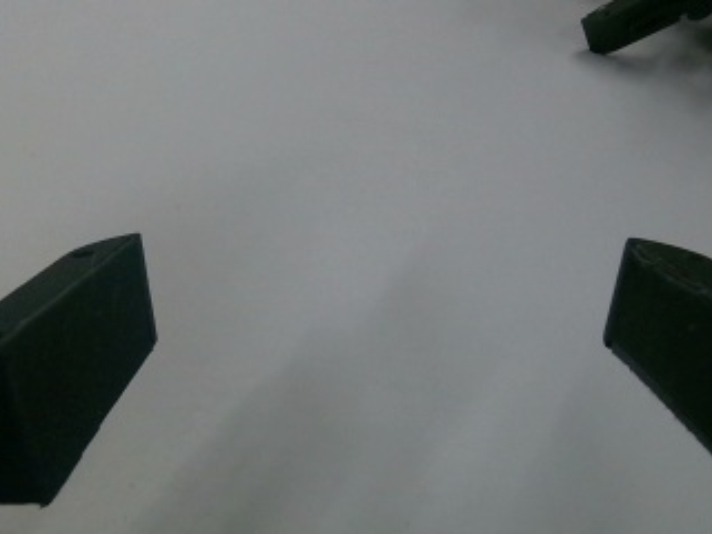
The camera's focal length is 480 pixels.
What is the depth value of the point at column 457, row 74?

0.237 meters from the camera.

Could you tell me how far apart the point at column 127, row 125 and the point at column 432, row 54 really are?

Somewhere around 0.149 meters.

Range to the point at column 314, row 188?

Roughly 0.191 meters.

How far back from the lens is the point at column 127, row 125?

0.198 meters from the camera.

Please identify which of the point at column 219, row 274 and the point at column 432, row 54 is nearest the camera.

It's the point at column 219, row 274.

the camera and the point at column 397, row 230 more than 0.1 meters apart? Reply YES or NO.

YES

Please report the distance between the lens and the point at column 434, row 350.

0.161 meters from the camera.

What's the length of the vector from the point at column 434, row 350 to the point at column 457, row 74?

It's about 0.146 meters.

